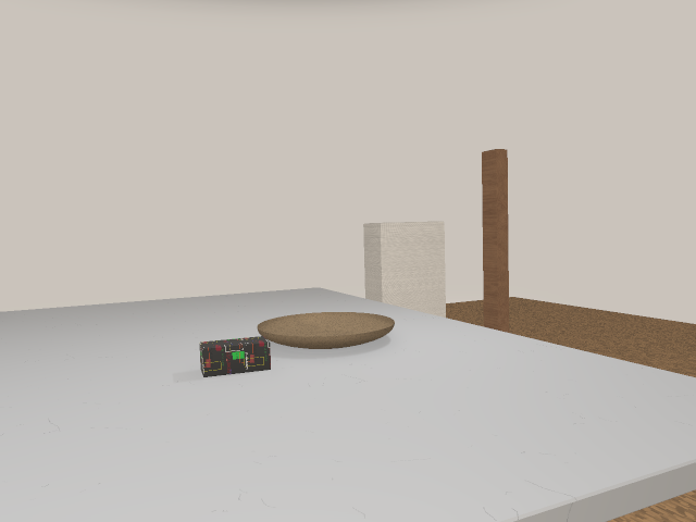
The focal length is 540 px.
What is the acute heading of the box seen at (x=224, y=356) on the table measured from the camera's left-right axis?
20°

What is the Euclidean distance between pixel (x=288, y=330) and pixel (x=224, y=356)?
31.9 centimetres

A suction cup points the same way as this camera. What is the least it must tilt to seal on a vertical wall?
4°

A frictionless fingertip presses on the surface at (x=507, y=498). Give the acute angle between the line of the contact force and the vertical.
0°

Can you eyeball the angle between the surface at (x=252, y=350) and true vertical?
0°

